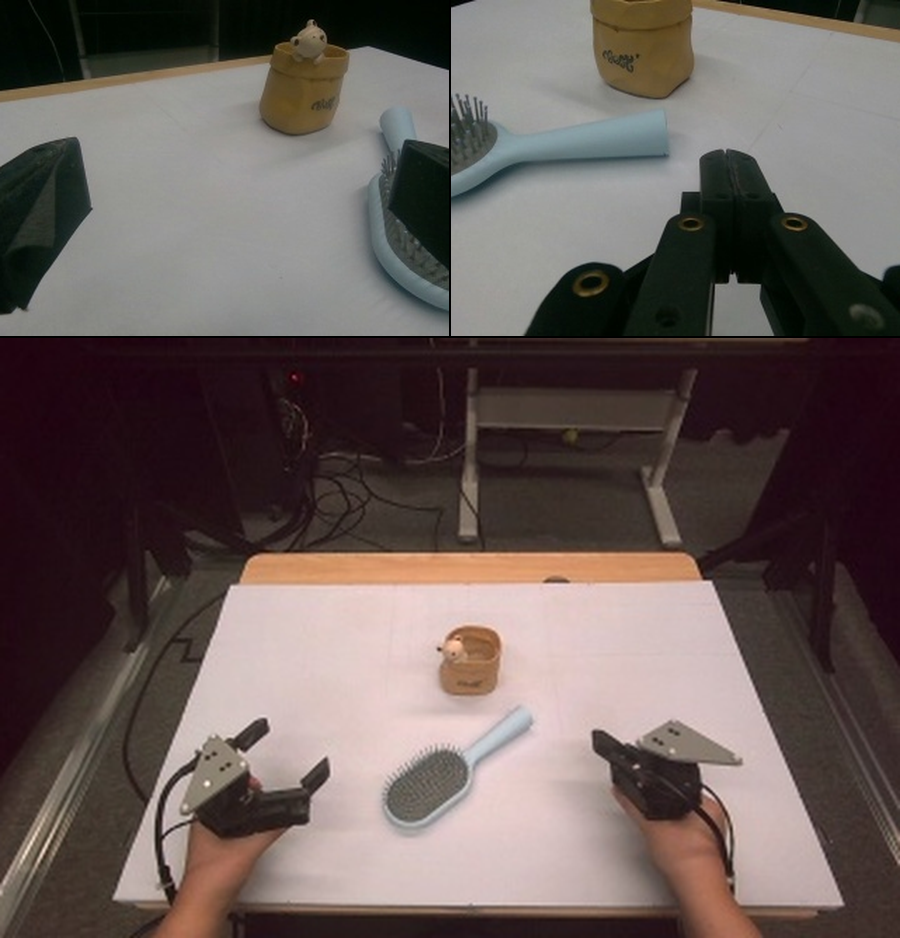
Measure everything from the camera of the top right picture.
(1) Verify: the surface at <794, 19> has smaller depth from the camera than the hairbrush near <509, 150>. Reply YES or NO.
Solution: NO
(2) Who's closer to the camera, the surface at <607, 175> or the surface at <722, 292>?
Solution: the surface at <722, 292>
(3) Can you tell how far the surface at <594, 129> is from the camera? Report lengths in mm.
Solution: approximately 196 mm
